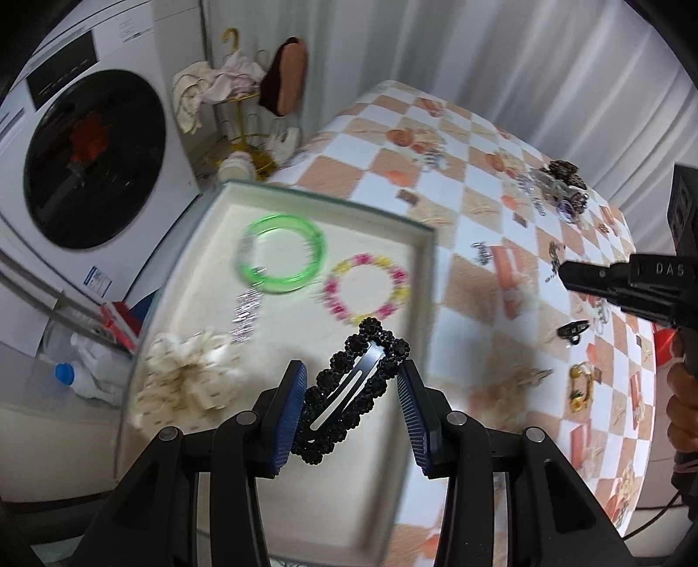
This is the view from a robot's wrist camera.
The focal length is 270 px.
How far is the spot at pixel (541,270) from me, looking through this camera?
Approximately 291 mm.
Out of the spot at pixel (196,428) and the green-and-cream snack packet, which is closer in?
I can't spot any green-and-cream snack packet.
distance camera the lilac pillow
I'd need a view that shows the lilac pillow, and this one doesn't.
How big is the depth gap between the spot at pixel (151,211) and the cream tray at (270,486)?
Approximately 528 mm.
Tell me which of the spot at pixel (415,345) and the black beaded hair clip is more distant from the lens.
The spot at pixel (415,345).
